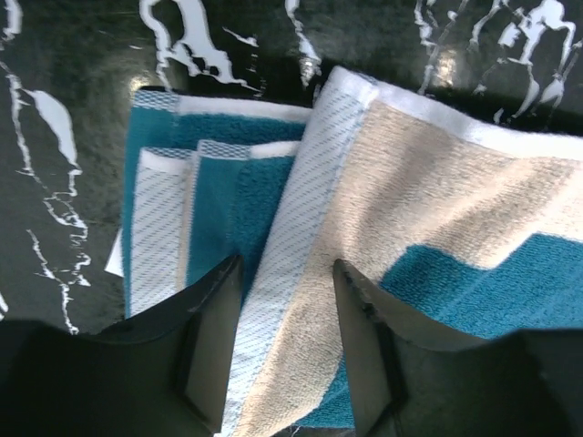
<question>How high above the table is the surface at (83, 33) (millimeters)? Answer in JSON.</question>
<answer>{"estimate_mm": 0}</answer>
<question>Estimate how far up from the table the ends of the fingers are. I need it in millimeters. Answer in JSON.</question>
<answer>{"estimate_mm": 18}</answer>
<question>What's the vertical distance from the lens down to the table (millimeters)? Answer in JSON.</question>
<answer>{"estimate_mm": 136}</answer>
